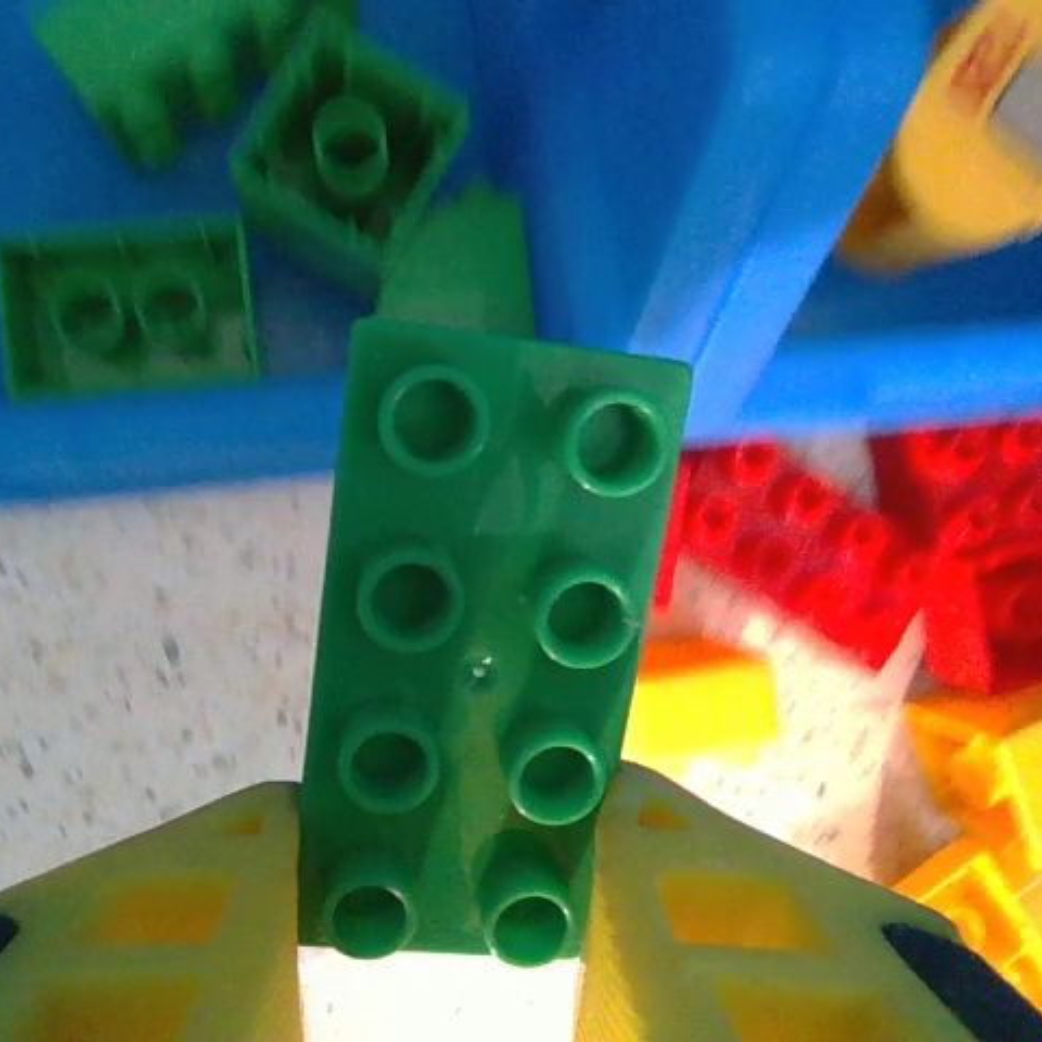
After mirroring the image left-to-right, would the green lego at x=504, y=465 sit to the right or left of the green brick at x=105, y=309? Left
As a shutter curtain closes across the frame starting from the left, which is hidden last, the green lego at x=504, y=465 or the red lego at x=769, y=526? The red lego
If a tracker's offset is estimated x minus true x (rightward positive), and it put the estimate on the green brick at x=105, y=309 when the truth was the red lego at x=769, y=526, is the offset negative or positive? Negative
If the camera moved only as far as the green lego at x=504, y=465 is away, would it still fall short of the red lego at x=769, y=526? Yes
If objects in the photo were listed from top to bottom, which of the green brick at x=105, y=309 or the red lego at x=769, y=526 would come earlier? The green brick
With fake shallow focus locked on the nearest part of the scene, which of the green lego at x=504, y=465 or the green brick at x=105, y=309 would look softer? The green brick
